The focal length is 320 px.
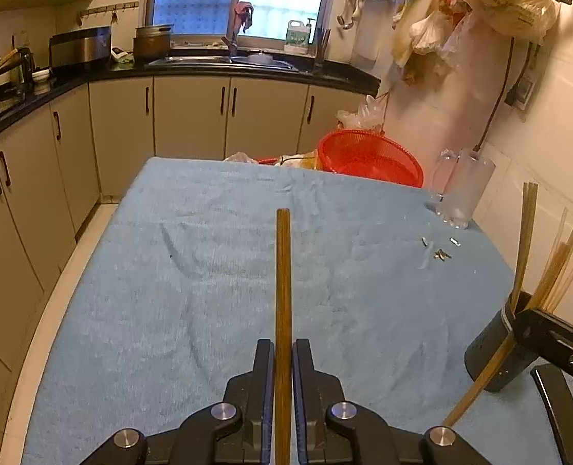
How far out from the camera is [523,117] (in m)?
0.567

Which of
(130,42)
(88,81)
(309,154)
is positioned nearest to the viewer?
(309,154)

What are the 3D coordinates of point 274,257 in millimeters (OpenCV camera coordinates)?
(-16, 33, 411)

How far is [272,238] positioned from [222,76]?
118.3 centimetres

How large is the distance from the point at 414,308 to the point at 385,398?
144mm

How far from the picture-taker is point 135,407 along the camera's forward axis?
220 mm

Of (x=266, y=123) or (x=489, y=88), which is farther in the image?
(x=266, y=123)

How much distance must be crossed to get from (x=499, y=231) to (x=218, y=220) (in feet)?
2.183

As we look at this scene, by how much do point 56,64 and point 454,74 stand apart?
172.1 cm

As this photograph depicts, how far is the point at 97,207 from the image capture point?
1599 mm

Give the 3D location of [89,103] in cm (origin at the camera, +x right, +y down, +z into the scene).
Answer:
(-98.1, -68.4, 127.3)

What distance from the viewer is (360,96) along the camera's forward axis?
56.36 inches

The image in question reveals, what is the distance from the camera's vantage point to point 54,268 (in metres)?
1.107

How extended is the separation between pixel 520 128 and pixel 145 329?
0.851 meters

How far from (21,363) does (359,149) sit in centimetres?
146.9

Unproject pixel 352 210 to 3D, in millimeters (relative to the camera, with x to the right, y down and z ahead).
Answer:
(116, -40, 545)

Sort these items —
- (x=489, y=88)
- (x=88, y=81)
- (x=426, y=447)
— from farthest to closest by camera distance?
(x=88, y=81), (x=489, y=88), (x=426, y=447)

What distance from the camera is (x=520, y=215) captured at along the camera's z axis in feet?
1.941

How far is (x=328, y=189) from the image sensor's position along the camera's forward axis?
0.591 metres

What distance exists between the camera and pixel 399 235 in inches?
20.07

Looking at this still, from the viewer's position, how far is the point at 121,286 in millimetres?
326

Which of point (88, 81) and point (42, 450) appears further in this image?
point (88, 81)

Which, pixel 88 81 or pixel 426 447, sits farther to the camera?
pixel 88 81
